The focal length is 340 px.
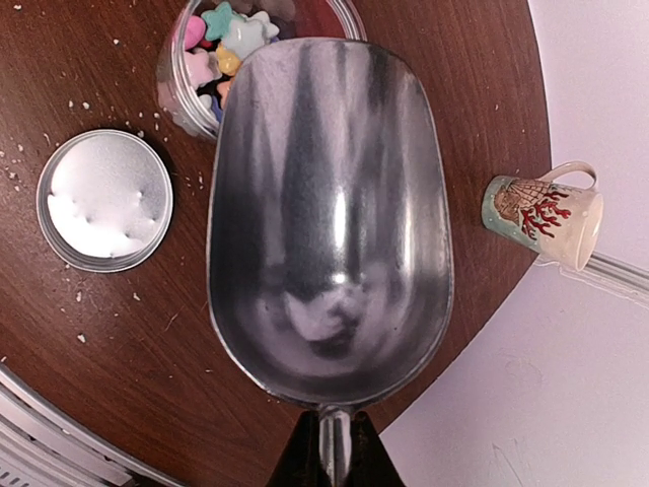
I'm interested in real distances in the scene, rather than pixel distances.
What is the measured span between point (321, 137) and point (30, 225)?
189 mm

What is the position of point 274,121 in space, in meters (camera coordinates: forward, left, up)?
(0.099, 0.017, 0.036)

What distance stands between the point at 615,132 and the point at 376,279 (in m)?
0.55

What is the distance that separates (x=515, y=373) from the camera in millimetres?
489

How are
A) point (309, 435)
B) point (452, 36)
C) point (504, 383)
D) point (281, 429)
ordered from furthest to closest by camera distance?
point (504, 383) > point (281, 429) > point (452, 36) > point (309, 435)

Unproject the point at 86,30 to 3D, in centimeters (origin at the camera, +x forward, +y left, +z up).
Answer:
(13.9, 14.2, 12.3)

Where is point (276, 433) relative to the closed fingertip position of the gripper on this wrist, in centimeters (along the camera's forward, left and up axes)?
(23.2, 5.9, -15.0)

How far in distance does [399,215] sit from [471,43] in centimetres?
32.6

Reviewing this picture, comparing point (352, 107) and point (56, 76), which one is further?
point (56, 76)

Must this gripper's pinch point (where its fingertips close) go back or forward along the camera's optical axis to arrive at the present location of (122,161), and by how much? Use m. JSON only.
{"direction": "forward", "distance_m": 0.084}

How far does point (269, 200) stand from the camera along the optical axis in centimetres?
9.9

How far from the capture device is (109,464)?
0.726ft

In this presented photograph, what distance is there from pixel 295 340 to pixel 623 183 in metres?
0.61

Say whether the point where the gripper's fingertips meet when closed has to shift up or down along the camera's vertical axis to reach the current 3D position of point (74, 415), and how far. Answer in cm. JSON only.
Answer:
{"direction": "down", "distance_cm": 8.4}

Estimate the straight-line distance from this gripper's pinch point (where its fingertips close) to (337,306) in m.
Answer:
0.04

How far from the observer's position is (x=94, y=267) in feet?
0.59

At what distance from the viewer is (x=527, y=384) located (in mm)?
465

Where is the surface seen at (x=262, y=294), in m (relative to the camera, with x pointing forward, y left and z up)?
(0.096, 0.019, -0.015)

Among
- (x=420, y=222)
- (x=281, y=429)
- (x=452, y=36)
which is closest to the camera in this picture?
(x=420, y=222)

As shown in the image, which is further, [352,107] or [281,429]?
[281,429]

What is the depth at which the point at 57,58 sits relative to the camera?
0.14m

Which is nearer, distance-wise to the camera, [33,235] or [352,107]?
[352,107]

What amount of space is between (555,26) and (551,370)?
541 millimetres

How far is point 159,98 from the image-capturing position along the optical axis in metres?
0.18

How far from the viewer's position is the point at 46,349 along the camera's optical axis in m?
0.17

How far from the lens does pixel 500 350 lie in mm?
535

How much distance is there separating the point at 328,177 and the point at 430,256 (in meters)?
0.04
